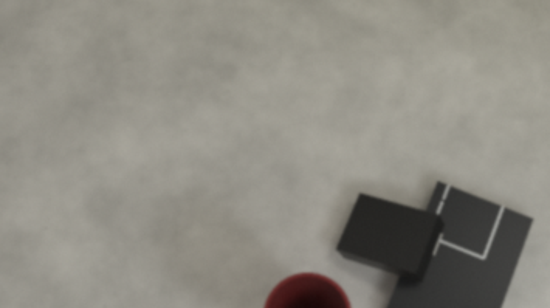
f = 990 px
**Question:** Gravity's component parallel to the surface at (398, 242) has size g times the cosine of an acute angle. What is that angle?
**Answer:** 69 deg

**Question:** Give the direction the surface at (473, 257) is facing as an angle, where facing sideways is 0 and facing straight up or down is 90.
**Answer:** 90 deg

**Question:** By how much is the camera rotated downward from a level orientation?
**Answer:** 71 deg

